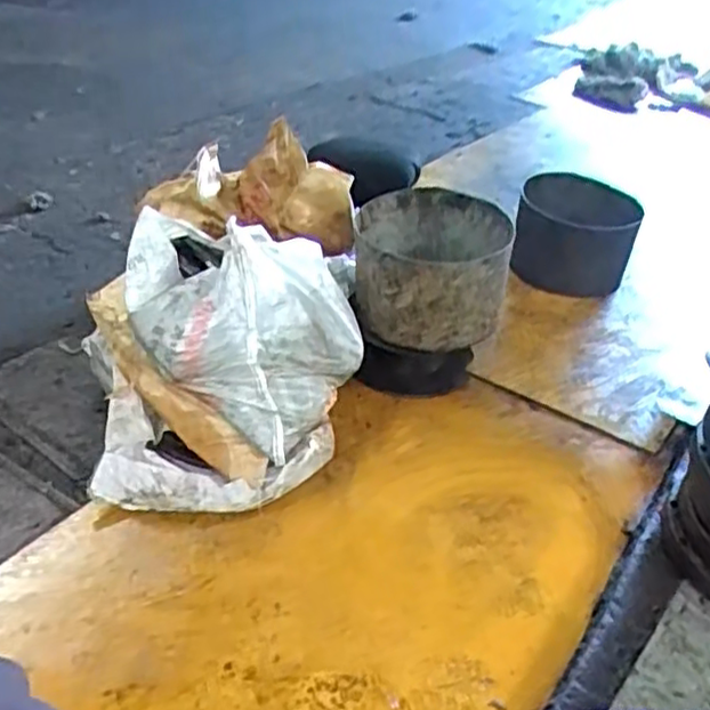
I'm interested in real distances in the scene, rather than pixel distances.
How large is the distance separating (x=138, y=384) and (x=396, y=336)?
444 mm

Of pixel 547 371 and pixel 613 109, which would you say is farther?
pixel 613 109

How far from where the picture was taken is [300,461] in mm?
1200

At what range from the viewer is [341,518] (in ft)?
3.753

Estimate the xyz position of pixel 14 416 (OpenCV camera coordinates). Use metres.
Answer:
(-0.581, 0.104, 1.277)

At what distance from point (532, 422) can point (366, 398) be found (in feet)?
0.970

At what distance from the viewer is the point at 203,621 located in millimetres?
994

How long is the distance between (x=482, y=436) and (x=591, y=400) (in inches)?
9.23

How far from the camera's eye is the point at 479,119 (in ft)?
7.884

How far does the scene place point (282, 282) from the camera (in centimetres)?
121.9

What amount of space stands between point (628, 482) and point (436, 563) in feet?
1.206

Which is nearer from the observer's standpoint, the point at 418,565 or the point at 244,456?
the point at 418,565

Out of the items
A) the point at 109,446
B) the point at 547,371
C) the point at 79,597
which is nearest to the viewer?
the point at 79,597

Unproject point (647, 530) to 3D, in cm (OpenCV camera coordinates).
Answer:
(43.2, 25.8, 110.4)

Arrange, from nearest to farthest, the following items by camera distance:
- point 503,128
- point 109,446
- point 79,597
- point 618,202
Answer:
point 79,597
point 109,446
point 618,202
point 503,128

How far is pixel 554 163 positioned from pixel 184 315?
5.473 feet

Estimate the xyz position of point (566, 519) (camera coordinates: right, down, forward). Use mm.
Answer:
(327, 255, 1156)

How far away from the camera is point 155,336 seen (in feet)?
3.814

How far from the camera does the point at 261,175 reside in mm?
1317

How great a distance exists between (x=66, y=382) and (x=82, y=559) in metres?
0.399

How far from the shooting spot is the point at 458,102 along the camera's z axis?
8.209ft

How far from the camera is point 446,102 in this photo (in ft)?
8.217

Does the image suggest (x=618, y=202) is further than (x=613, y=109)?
No
